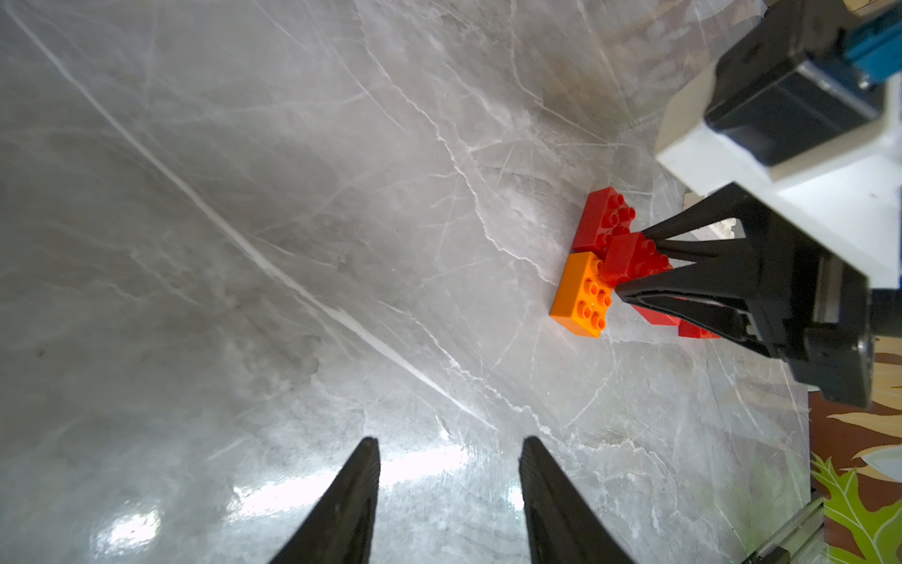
**If the end effector travels 20 centimetres straight along where it's pointed, does it stop short of the orange lego brick at x=580, y=306? Yes or no?**
No

**How far must the arm move sideways so the gripper is aligned with the orange lego brick at x=580, y=306 (centimeters)?**
8.8 right

